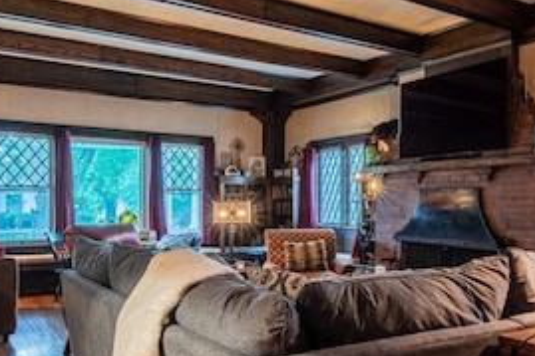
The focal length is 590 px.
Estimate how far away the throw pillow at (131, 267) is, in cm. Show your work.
Edge pixels: (125, 244), (125, 298)
Actual size ≈ 23.7 cm
Size in pixels = 298 - 244 = 54 px
Distance = focal length × actual size / size in pixels = 590 × 23.7 / 54 = 258.9 cm
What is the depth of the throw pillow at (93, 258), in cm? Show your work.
Edge pixels: (77, 236), (108, 286)
Actual size ≈ 30.4 cm
Size in pixels = √((108 - 77)² + (286 - 236)²) = 59 px
Distance = focal length × actual size / size in pixels = 590 × 30.4 / 59 = 304.0 cm
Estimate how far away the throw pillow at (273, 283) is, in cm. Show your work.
Edge pixels: (244, 267), (310, 282)
Actual size ≈ 26.2 cm
Size in pixels = √((310 - 244)² + (282 - 267)²) = 68 px
Distance = focal length × actual size / size in pixels = 590 × 26.2 / 68 = 227.3 cm
